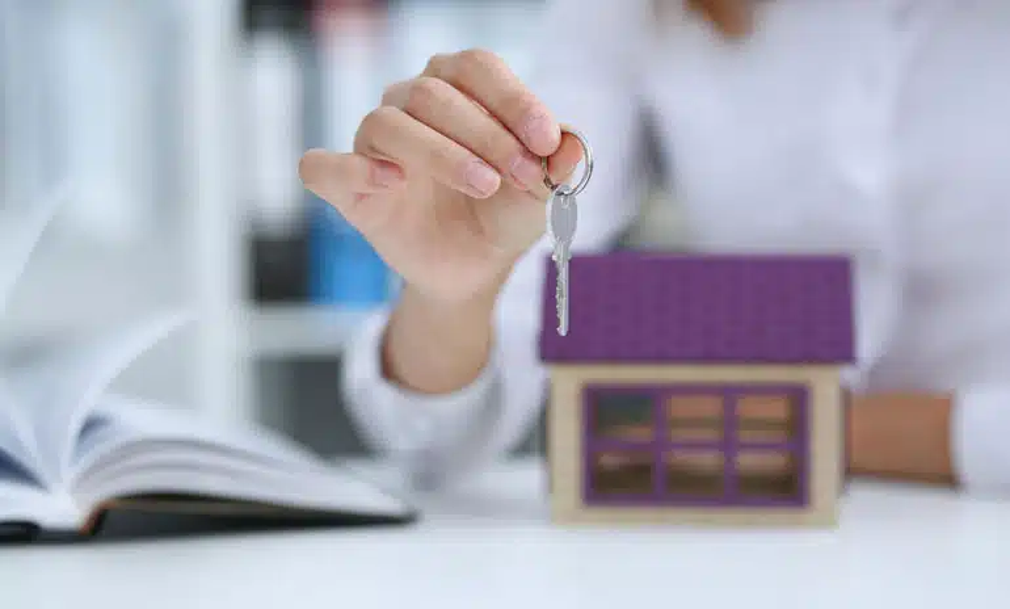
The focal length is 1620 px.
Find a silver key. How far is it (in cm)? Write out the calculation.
Location: (562, 246)
Opposite edges: (562, 185), (562, 335)
Apparent span = 335 − 185 = 150 px
True span ≈ 5.4 cm
Depth = focal length × true span ÷ apparent span = 1620 × 5.4 ÷ 150 = 58.3 cm
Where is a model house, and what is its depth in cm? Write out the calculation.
Location: (698, 389)
Opposite edges: (548, 415), (853, 360)
Apparent span = √((853 − 548)² + (415 − 360)²) = 310 px
True span ≈ 13.0 cm
Depth = focal length × true span ÷ apparent span = 1620 × 13.0 ÷ 310 = 67.9 cm
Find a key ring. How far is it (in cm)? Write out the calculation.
Location: (585, 159)
Opposite edges: (554, 190), (584, 135)
Apparent span = √((584 − 554)² + (190 − 135)²) = 63 px
True span ≈ 2.2 cm
Depth = focal length × true span ÷ apparent span = 1620 × 2.2 ÷ 63 = 56.6 cm
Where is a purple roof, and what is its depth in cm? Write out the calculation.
Location: (703, 310)
Opposite edges: (543, 310), (850, 307)
Apparent span = √((850 − 543)² + (310 − 307)²) = 307 px
True span ≈ 12.8 cm
Depth = focal length × true span ÷ apparent span = 1620 × 12.8 ÷ 307 = 67.5 cm
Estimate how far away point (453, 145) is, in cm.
60.0
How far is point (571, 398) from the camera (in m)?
0.681
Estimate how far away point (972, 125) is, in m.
0.869
